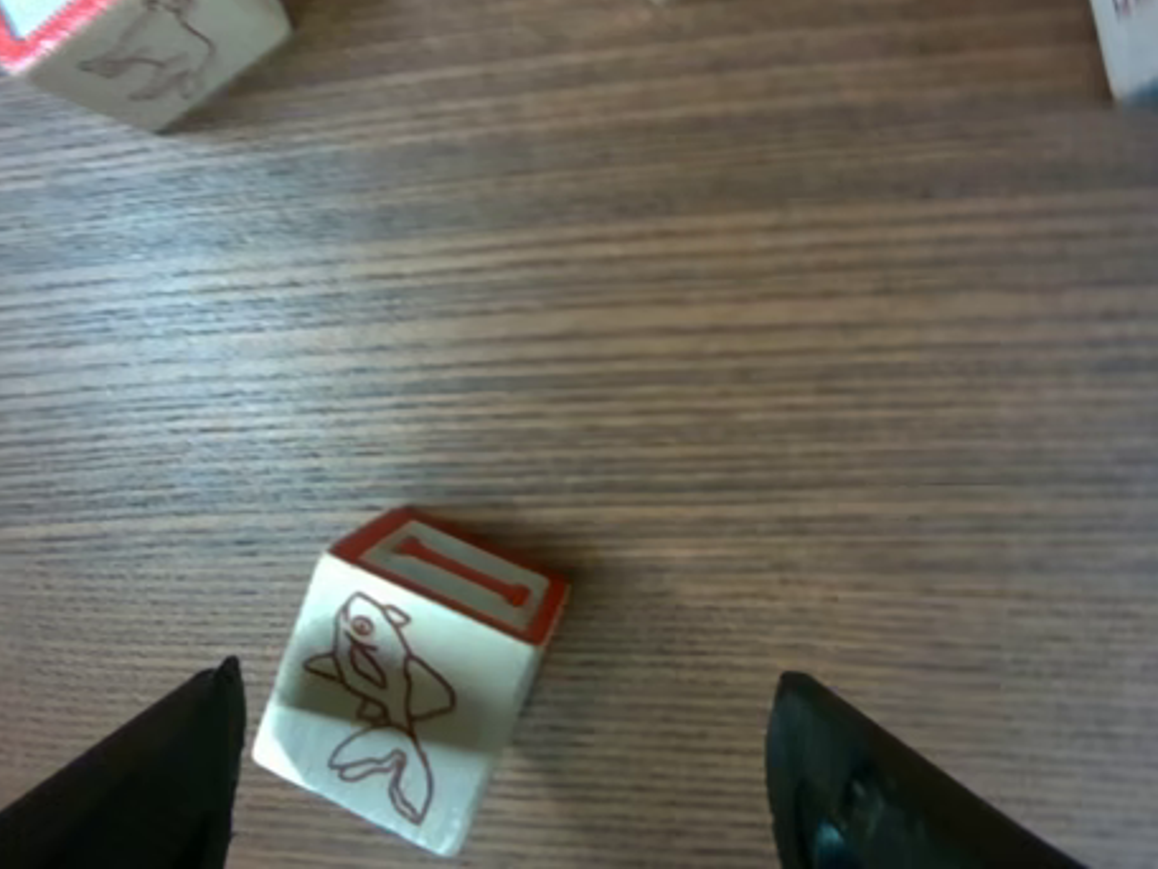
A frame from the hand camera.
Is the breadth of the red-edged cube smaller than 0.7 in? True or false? False
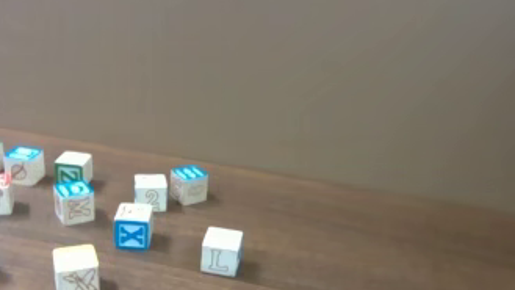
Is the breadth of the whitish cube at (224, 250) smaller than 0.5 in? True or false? False
